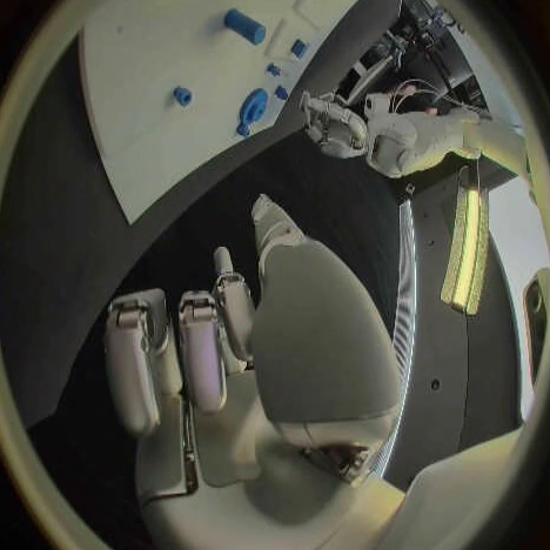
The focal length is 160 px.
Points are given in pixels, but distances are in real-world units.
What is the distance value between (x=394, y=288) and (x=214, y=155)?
6.108 ft

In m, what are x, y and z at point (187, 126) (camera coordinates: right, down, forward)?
(-0.105, -0.146, 0.142)

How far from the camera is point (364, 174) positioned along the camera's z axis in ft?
5.283

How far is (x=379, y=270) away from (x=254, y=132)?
4.680 ft

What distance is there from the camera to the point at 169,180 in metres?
0.187

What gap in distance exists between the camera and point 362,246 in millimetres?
1190

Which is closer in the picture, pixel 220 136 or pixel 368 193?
pixel 220 136

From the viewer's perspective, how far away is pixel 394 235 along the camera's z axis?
5.768 ft

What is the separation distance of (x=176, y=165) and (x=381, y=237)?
1.829 meters

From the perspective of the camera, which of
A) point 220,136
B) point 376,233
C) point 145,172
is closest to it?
point 145,172

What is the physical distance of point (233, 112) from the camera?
0.641 ft

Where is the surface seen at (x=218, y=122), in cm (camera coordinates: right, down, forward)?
(-8.4, -18.5, 18.7)

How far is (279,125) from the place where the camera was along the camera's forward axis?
0.400m

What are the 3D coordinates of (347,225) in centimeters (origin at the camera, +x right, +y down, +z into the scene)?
(55.3, -30.5, 111.7)

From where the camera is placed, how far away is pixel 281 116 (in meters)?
0.363

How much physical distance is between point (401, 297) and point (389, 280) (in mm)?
243

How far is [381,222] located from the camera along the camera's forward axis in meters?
1.556

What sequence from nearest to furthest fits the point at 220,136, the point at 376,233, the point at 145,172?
the point at 145,172 → the point at 220,136 → the point at 376,233

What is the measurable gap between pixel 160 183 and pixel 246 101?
16.9 centimetres

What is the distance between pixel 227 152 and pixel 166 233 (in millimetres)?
192

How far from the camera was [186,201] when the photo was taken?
290 millimetres

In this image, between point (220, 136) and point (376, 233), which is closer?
point (220, 136)

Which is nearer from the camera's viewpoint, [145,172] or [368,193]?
[145,172]
